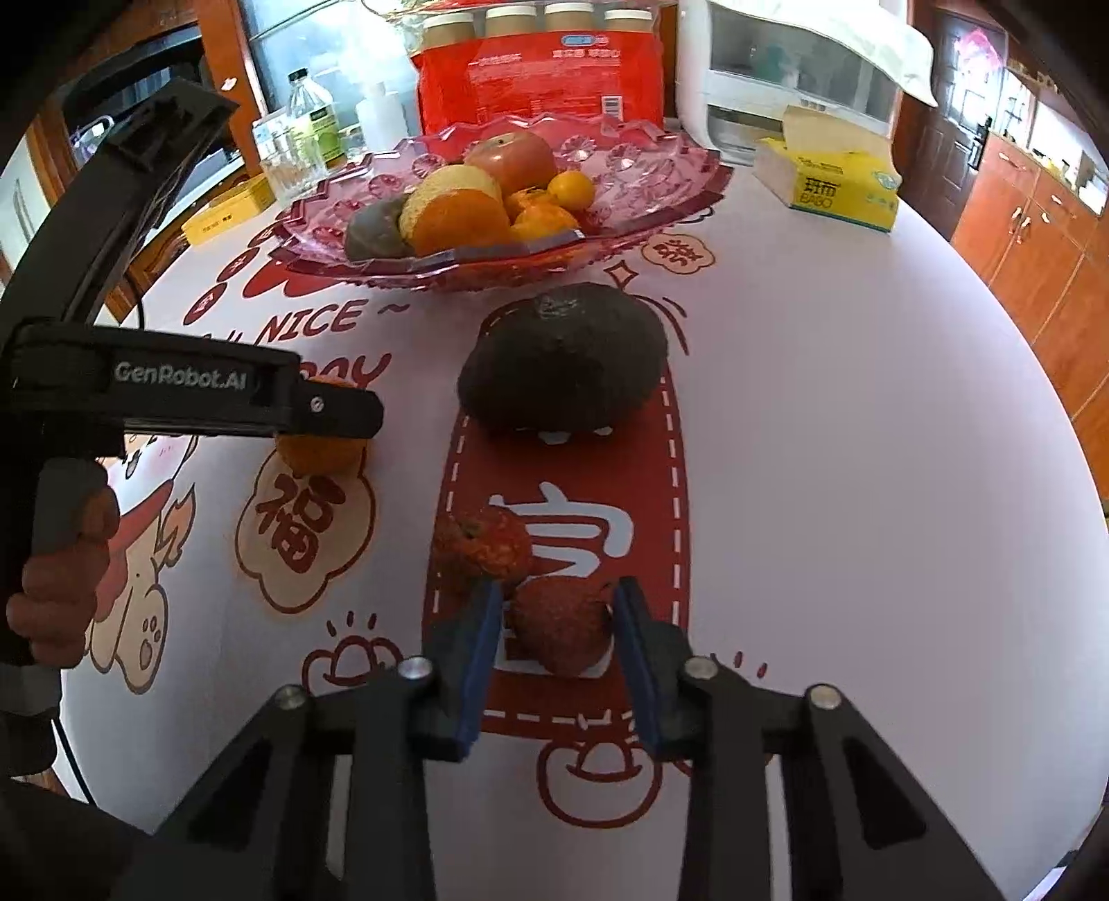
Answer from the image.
Q: narrower than 42 millimeters, the dark avocado at (564, 361)? Write 1 for yes and 0 for no.
A: 0
Q: Of the two, the dark avocado at (564, 361) and the yellow tissue box at (828, 181), which is closest to the camera? Use a full sentence.
A: Of the two, the dark avocado at (564, 361) and the yellow tissue box at (828, 181), the one nearest the camera is the dark avocado.
Q: How far back from the lens is the red lychee at (564, 625)? Use a full sentence.
A: The estimated depth of the red lychee at (564, 625) from the camera is 113 millimeters.
